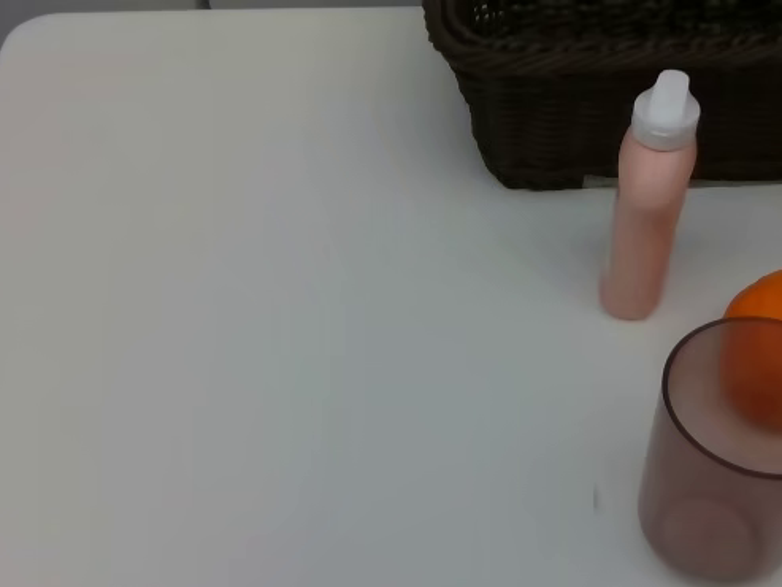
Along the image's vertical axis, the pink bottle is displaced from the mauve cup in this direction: up.
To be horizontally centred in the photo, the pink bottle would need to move left.
